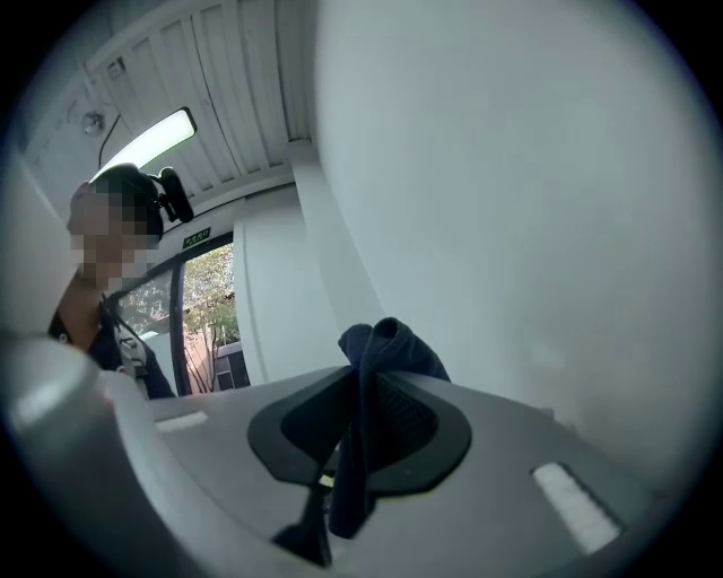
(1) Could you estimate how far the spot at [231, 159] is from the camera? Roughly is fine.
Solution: 1099 millimetres.
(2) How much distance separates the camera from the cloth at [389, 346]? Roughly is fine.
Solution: 104 millimetres.
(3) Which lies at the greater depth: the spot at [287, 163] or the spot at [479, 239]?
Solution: The spot at [287, 163].
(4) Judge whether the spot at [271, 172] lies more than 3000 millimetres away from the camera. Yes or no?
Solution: No.
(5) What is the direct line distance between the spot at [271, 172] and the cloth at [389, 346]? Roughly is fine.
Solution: 1826 millimetres.
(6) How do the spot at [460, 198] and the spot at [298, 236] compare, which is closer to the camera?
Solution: The spot at [460, 198].
